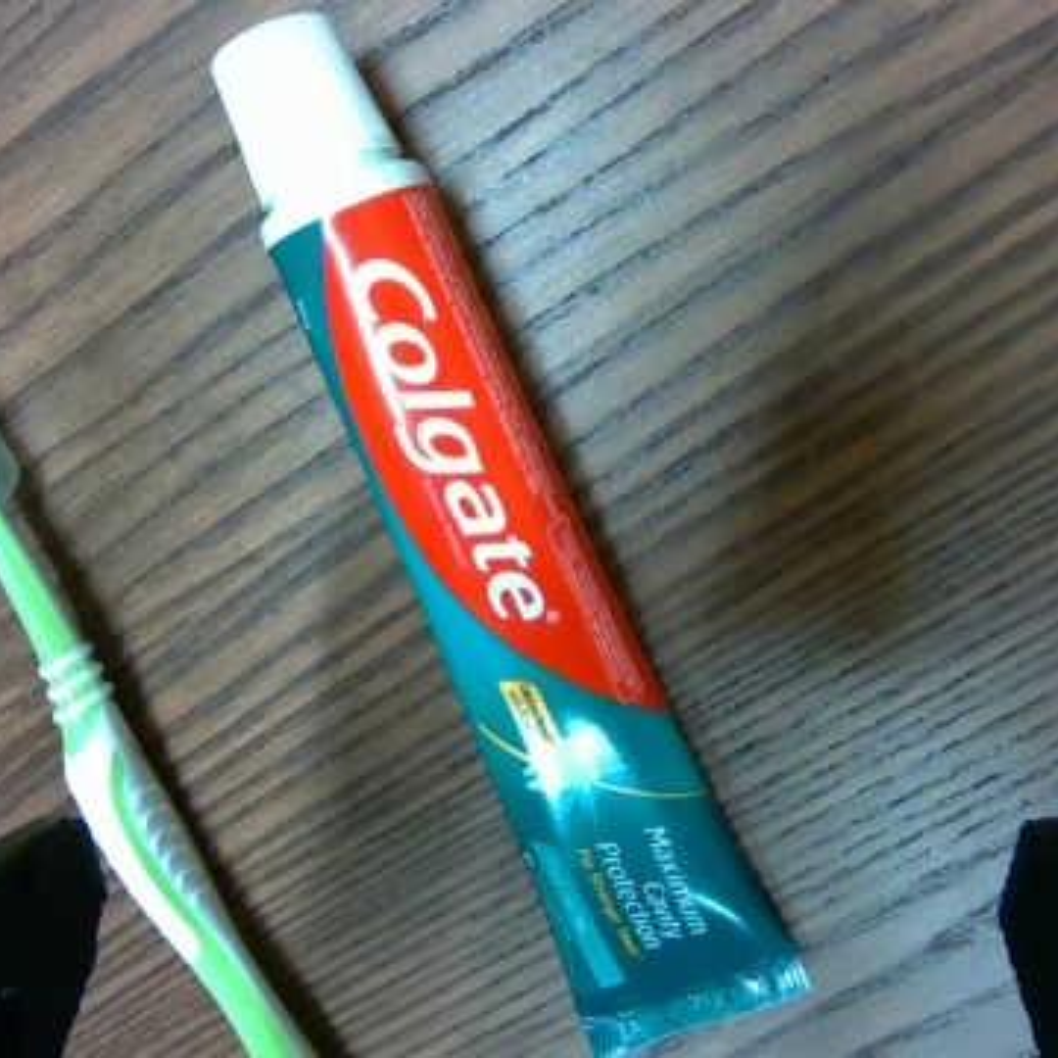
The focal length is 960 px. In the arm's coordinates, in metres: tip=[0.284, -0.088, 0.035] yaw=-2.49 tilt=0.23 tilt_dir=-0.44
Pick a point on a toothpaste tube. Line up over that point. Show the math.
Toothpaste tube: at (504, 559)
Spot straight below the gripper: (563, 743)
Error right in the picture ≈ -0.008 m
Error up in the picture ≈ 0.025 m
Picture right, in the arm's axes = (cos(yaw), sin(yaw)) = (cos(-2.49), sin(-2.49)) = (-0.795, -0.606)
Picture up, in the arm's axes = (-sin(yaw), cos(yaw)) = (0.606, -0.795)
Move = error right * picture right + error up * picture up = -0.008 * (-0.795, -0.606) + 0.025 * (0.606, -0.795) = (0.022, -0.015) m
New position = tip + move = (0.284, -0.088) + (0.022, -0.015) = (0.306, -0.103) m
Distance to move = sqrt(0.022^2 + (-0.015)^2) = 0.027 m
Lined up before moving (within 0.02 m)? 0.027 >= 0.02, so no
